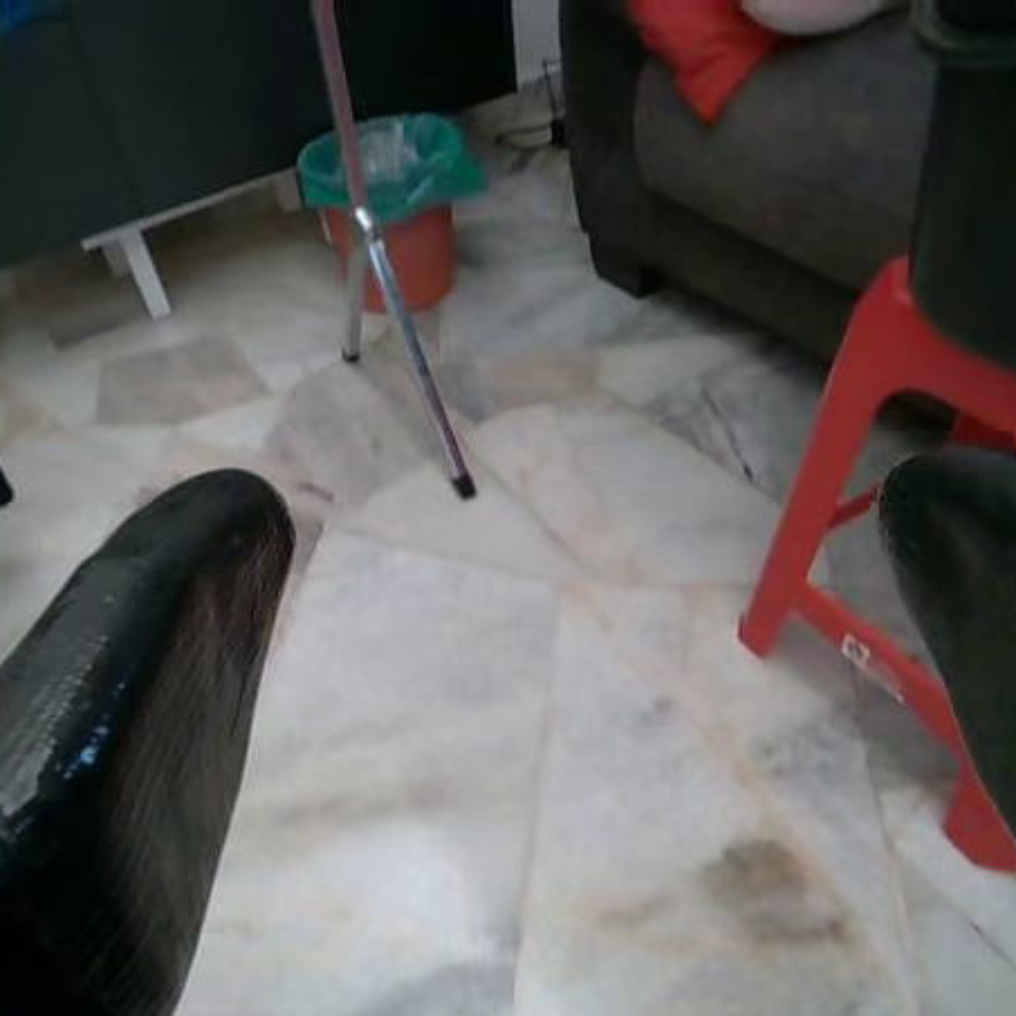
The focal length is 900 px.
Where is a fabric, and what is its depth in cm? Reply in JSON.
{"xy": [810, 167], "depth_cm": 89.0}
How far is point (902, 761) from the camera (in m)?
0.783
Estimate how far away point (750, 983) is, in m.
0.686
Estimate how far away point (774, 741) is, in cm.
81.5
